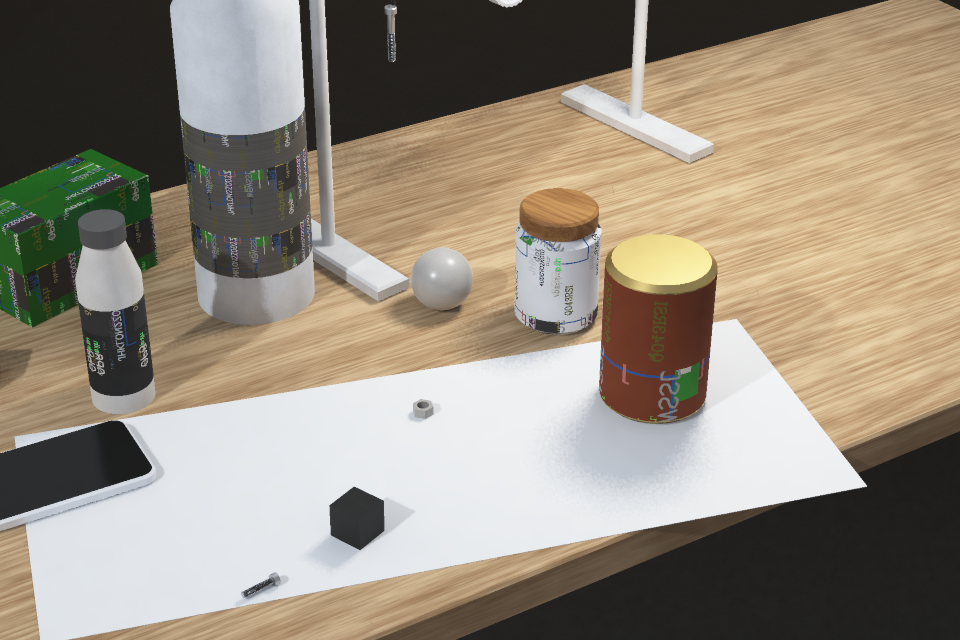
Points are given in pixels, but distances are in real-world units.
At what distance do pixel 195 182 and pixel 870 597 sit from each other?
1.110 meters

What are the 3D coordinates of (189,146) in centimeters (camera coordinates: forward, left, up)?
(123.4, 20.4, 12.2)

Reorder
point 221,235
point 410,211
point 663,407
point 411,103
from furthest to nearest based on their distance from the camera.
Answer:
point 411,103
point 410,211
point 221,235
point 663,407

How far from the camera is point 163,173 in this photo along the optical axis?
2.916 m

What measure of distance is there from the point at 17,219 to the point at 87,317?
0.145 meters

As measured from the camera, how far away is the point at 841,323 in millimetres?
1298

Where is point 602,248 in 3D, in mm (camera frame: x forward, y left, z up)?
(1389, -97, 56)

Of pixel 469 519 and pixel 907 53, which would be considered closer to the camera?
pixel 469 519

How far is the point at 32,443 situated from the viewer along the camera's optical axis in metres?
1.155

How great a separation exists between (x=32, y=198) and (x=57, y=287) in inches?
2.67

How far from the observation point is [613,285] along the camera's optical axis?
3.768ft

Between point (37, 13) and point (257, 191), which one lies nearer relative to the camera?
point (257, 191)

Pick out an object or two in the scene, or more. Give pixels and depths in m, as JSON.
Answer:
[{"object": "nut", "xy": [423, 408], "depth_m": 1.192}, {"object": "jar", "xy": [557, 261], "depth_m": 1.243}]

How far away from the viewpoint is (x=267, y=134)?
3.989 feet

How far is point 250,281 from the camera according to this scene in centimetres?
127.3

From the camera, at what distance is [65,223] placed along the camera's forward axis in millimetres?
1276

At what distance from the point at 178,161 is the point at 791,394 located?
74.93 inches

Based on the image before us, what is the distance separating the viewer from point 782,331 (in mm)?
1289
